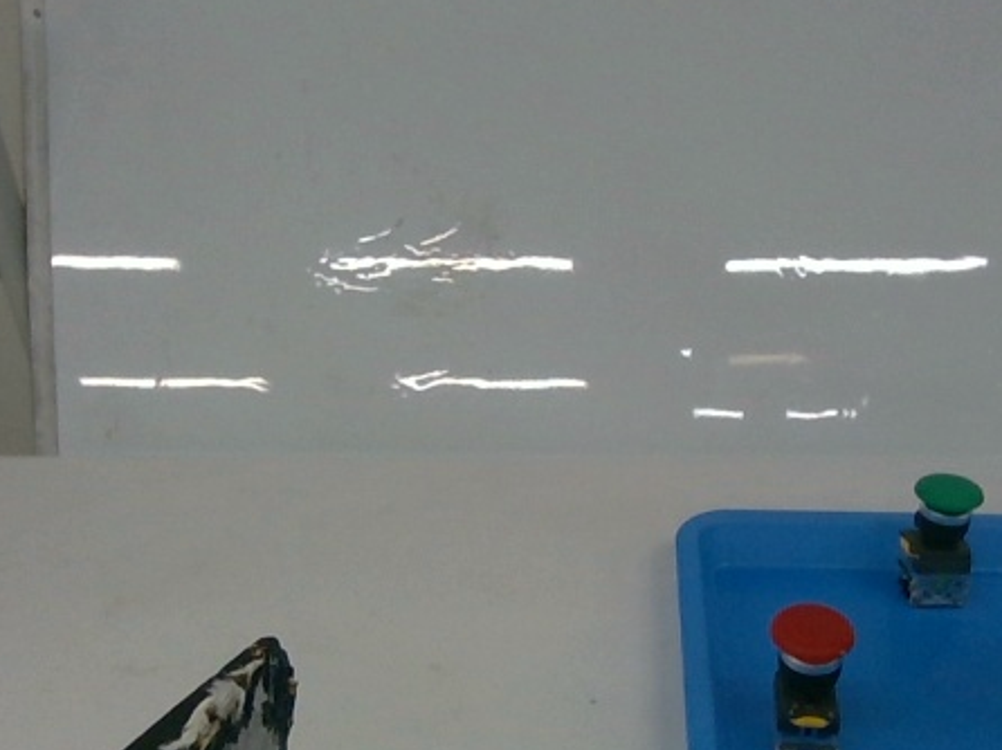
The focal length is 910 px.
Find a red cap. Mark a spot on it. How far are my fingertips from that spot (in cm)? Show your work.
Where the fingertips would meet: pixel (672, 670), depth ~ 10.0 cm
Red cap: pixel (812, 632), depth ~ 41.3 cm
Ahead = object depth - fingertip depth = 41.3 - 10.0 = 31.3 cm
Right of the fingertips ~ 9.1 cm
Down from the fingertips ~ 5.4 cm
Total distance = sqrt(ahead**2 + right**2 + down**2) = sqrt(31.3**2 + 9.1**2 + 5.4**2) = 33.0 cm
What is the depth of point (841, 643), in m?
0.408
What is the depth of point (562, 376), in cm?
73.4
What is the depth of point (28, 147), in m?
0.719
